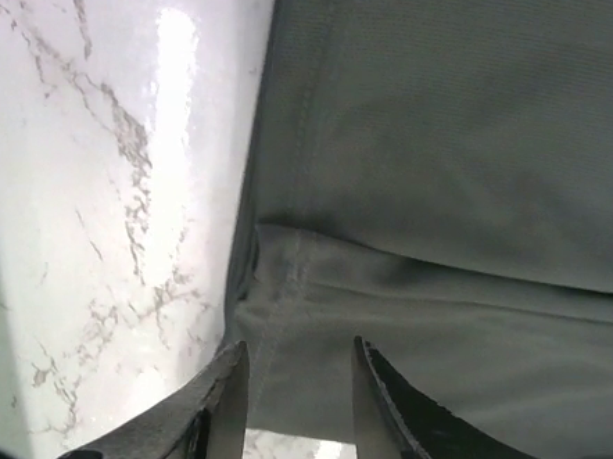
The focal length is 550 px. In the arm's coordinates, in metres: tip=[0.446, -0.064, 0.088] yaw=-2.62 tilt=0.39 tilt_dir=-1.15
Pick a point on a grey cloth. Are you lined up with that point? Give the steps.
Grey cloth: pixel (494, 180)
Going straight down, the gripper lands at: (291, 249)
Error right in the image ≈ 0.075 m
Error up in the image ≈ 0.027 m
Image right, in the arm's axes = (cos(yaw), sin(yaw)) = (cos(-2.62), sin(-2.62)) = (-0.867, -0.498)
Image up, in the arm's axes = (-sin(yaw), cos(yaw)) = (0.498, -0.867)
Move = error right × image right + error up × image up = 0.075 × (-0.867, -0.498) + 0.027 × (0.498, -0.867) = (-0.052, -0.061) m
Goal = tip + move = (0.446, -0.064) + (-0.052, -0.061) = (0.394, -0.125) m
Length of the move = √((-0.052)² + (-0.061)²) = 0.080 m
Lined up (within 0.02 m)? 0.080 ≥ 0.02, so no
